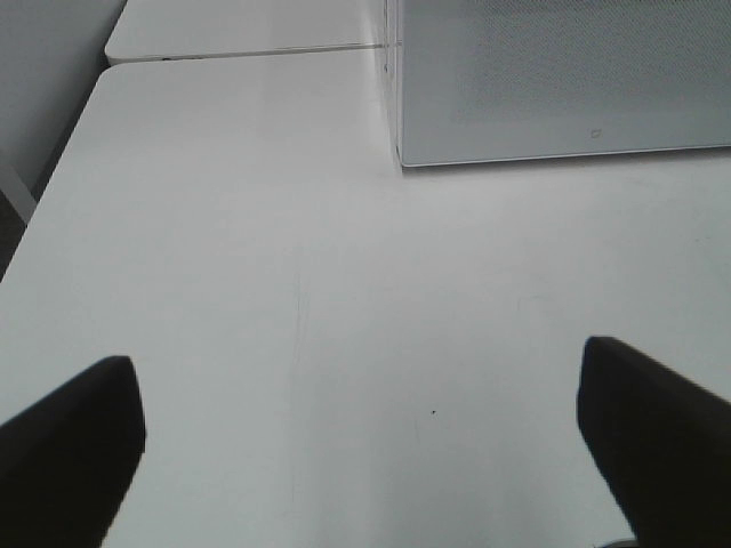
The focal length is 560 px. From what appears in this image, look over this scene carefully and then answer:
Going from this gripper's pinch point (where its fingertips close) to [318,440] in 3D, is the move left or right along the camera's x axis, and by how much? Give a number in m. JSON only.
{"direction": "left", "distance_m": 0.030}

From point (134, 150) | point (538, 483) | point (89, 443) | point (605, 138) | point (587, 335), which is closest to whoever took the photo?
point (89, 443)

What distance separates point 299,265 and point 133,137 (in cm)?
26.9

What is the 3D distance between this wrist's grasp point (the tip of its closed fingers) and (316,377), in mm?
291

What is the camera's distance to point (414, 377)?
1.312 feet

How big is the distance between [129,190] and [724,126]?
0.556 metres

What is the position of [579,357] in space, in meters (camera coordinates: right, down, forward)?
(0.154, 0.077, 0.404)

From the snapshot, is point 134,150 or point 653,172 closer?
point 653,172

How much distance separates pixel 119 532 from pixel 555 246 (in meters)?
0.377

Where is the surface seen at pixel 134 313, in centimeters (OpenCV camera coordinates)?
(-18.2, 5.1, 45.0)

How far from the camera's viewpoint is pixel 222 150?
58.6 cm

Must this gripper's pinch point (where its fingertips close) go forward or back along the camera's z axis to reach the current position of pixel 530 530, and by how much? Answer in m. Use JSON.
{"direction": "forward", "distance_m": 0.210}

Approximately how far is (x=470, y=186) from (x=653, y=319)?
192 mm

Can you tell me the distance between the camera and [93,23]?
0.733m

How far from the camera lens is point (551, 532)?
0.329m

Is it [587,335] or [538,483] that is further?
[587,335]

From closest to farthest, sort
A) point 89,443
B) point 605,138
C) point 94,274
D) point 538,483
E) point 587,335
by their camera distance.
point 89,443 < point 538,483 < point 587,335 < point 94,274 < point 605,138

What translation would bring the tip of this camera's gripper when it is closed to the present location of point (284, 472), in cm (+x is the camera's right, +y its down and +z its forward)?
(-5.0, 11.0, 23.9)

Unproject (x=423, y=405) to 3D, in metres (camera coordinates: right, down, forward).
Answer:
(0.041, 0.107, 0.385)

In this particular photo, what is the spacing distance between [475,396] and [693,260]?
0.220m

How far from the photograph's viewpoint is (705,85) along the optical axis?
0.477m

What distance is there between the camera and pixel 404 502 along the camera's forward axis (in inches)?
13.53

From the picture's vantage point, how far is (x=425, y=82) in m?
0.458

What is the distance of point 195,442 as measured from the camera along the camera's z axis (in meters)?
0.376

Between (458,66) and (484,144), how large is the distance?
0.292ft

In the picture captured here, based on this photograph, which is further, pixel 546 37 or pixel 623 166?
pixel 623 166

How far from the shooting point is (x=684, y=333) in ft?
1.351
